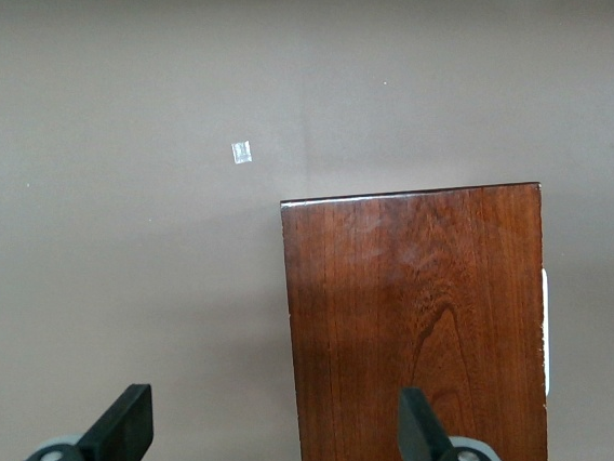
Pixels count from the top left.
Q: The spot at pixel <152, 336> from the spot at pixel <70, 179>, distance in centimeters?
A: approximately 25.8 cm
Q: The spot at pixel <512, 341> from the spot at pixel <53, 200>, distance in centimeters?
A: approximately 62.4 cm
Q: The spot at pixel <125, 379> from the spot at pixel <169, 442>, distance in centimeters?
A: approximately 11.8 cm
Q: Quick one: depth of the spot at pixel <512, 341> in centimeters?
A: approximately 42.0 cm
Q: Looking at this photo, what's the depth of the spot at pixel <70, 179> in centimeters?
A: approximately 60.1 cm
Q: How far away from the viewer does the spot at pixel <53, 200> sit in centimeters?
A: approximately 60.2 cm
